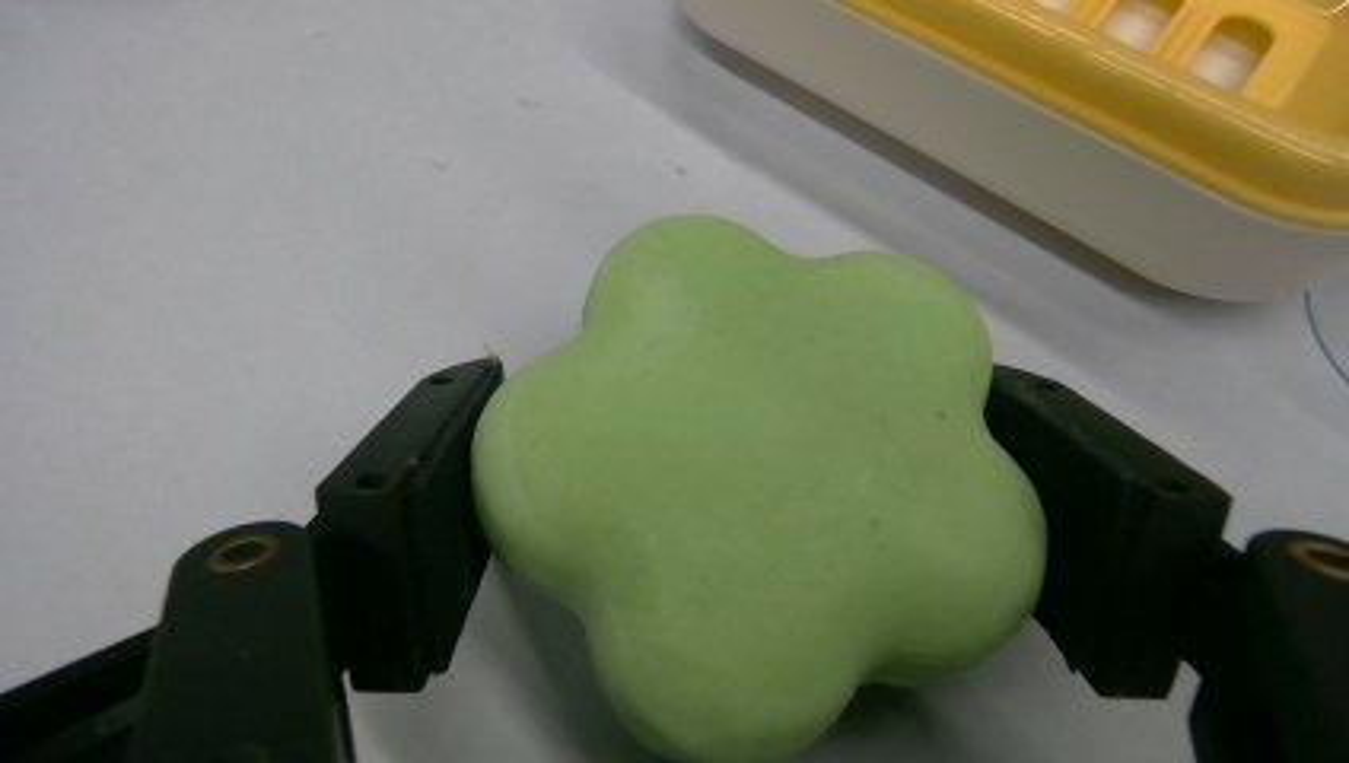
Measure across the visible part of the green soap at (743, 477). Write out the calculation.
True span ≈ 5.2 cm
Edges: (534, 584), (988, 354)
Span in the image = √((988 - 534)² + (584 - 354)²) = 509 px
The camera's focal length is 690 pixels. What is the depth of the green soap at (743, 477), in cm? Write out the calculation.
Distance from the camera = focal length × true span / span in the image = 690 × 5.2 / 509 = 7.0 cm
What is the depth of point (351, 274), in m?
0.125
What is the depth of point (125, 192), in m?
0.135
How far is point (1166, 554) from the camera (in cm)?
6.4
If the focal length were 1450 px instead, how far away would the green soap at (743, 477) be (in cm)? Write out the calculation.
Distance from the camera = focal length × true span / span in the image = 1450 × 5.2 / 509 = 14.8 cm
